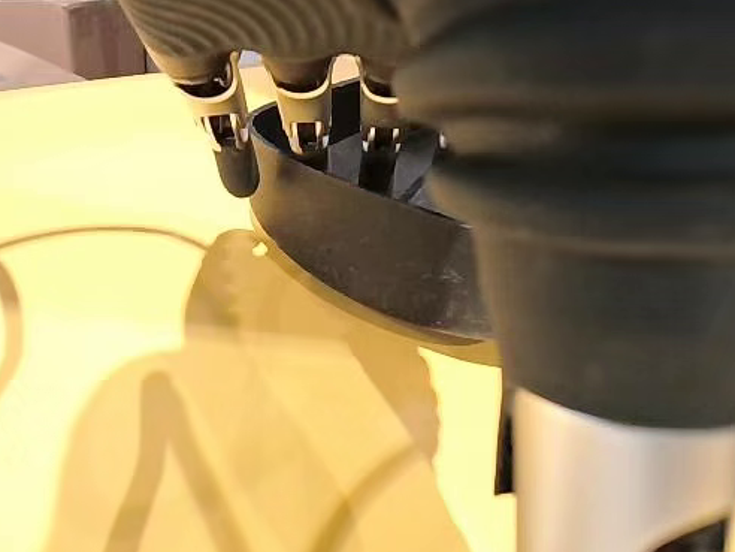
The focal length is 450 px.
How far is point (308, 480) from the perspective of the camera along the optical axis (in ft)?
0.339

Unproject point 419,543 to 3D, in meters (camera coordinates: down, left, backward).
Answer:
(0.058, -0.011, -0.099)

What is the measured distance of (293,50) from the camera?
75 millimetres

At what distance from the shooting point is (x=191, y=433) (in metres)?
0.104

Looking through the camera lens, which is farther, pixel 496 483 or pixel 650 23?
pixel 496 483

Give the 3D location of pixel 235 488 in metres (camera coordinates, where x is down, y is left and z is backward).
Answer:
(0.046, 0.029, -0.097)

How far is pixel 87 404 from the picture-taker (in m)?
0.102

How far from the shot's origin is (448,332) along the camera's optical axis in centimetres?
14.9

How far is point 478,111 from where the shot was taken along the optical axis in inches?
2.08

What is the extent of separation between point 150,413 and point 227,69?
8.4 centimetres

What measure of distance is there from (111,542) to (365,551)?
50 millimetres

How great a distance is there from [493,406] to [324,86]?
11.1 centimetres

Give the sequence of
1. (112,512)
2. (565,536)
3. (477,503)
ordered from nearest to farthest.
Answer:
(565,536), (112,512), (477,503)

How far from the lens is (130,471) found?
0.094 metres

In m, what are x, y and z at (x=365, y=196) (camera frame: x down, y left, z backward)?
(-0.024, 0.001, -0.134)

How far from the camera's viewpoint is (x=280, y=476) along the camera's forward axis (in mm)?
102

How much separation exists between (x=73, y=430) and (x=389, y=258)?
0.304 ft

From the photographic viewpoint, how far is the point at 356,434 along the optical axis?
4.56 inches

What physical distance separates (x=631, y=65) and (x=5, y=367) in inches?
5.24

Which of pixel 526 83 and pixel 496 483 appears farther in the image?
pixel 496 483

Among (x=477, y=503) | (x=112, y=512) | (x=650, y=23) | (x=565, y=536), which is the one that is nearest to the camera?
(x=650, y=23)

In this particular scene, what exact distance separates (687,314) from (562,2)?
34 millimetres
